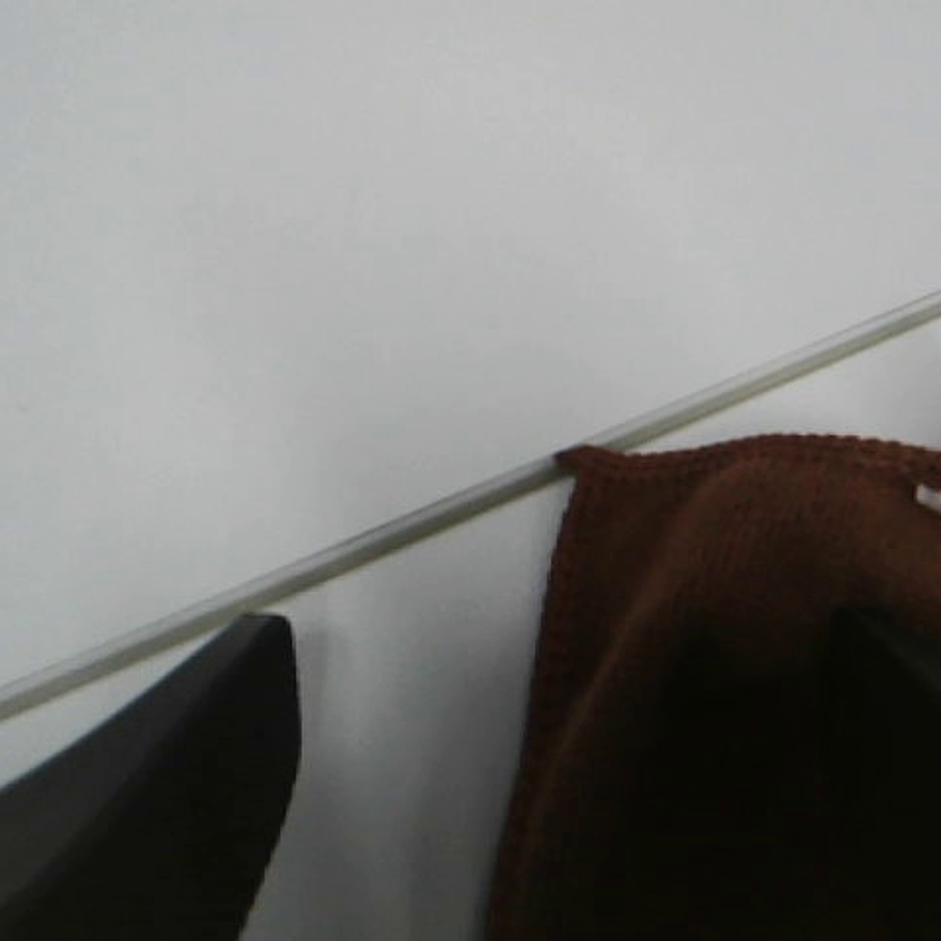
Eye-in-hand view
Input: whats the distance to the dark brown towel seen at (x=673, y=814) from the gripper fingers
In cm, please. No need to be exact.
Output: approx. 2cm
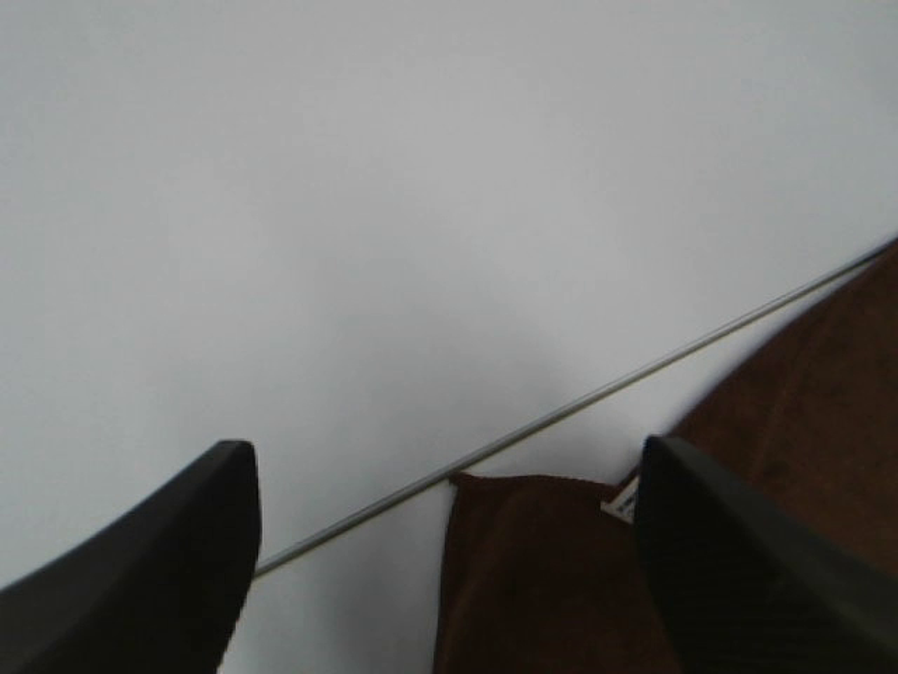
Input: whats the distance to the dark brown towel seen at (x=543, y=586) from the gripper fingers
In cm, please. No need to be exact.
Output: approx. 12cm
